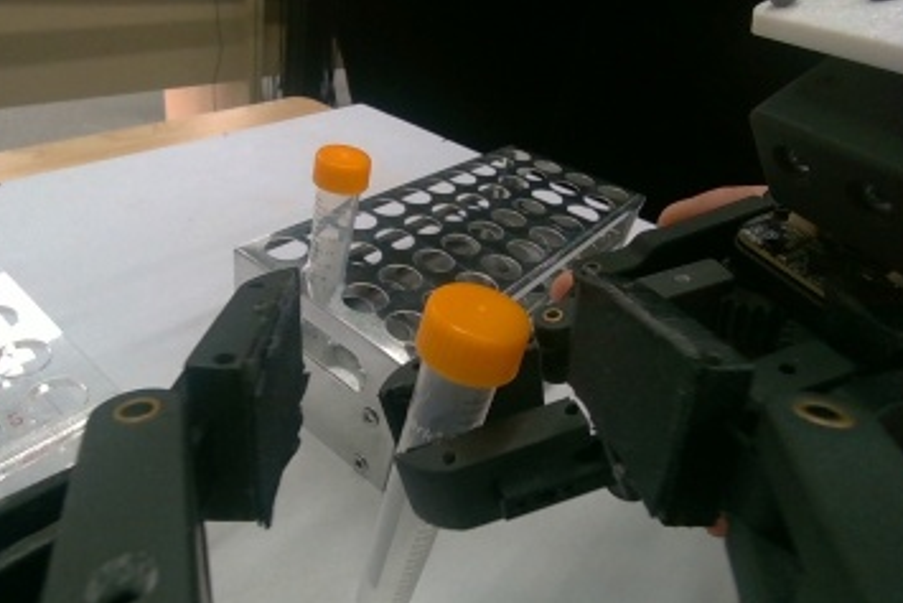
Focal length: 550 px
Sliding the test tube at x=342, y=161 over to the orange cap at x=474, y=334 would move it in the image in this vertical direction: down.
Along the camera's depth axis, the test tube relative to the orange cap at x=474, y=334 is farther.
